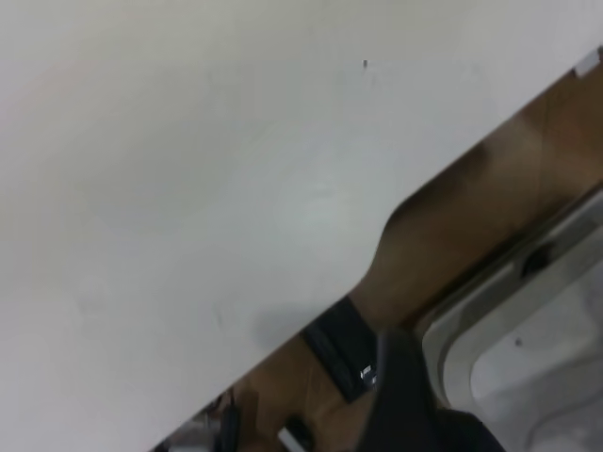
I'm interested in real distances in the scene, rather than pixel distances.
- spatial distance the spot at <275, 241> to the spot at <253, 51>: 0.13 m.
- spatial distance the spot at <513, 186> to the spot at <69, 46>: 1.00 m.
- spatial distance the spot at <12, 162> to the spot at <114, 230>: 0.08 m.
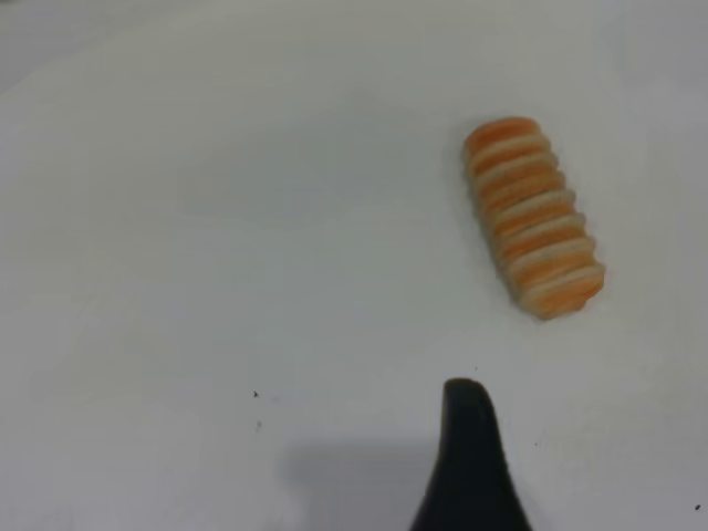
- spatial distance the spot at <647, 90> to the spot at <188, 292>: 0.39 m.
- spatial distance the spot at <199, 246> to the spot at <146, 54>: 0.18 m.
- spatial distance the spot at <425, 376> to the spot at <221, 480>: 0.16 m.
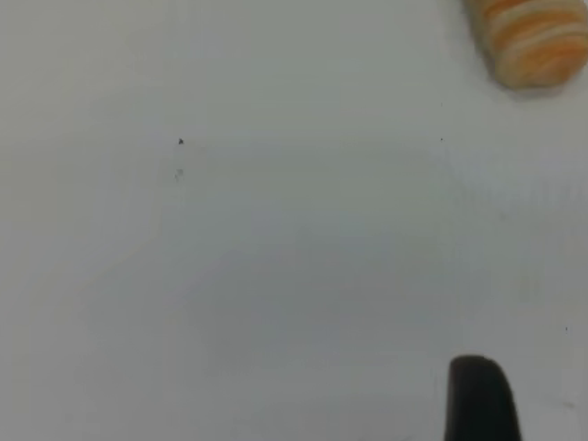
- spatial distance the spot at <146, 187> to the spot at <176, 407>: 0.13 m.
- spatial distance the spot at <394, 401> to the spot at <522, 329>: 0.08 m.
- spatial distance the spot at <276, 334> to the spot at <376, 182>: 0.11 m.
